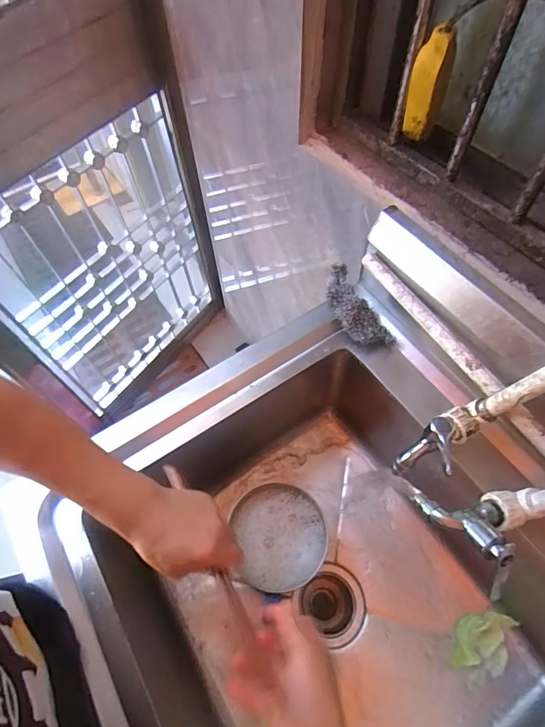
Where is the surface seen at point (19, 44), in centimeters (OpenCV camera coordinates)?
(-40.1, -50.6, 64.2)

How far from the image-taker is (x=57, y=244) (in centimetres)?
88.8

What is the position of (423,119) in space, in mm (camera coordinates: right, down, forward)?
(198, -318, 529)

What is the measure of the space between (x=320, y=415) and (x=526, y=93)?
54.1cm

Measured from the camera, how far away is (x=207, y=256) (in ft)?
4.517

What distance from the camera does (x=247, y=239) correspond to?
135.7 centimetres

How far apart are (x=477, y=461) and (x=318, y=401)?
284 millimetres

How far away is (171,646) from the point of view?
0.606 m

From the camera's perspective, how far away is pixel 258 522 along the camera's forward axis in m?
0.620

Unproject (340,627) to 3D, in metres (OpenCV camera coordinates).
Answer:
(0.103, 0.398, 0.610)

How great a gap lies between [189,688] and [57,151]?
36.75 inches

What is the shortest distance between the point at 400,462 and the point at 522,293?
0.813 ft

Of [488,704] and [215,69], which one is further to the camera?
[215,69]

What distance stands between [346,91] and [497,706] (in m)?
0.894

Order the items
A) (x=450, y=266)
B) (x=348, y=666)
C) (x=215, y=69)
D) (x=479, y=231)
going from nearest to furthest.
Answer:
1. (x=450, y=266)
2. (x=479, y=231)
3. (x=348, y=666)
4. (x=215, y=69)

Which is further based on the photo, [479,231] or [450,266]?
[479,231]

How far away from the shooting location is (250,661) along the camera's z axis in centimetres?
38.5

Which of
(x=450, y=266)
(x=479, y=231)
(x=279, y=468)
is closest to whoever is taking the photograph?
(x=450, y=266)

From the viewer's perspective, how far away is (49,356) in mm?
1032

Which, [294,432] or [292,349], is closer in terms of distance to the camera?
[292,349]

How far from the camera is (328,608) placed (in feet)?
2.234

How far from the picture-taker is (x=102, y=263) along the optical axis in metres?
1.009

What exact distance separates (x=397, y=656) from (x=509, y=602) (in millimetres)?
186
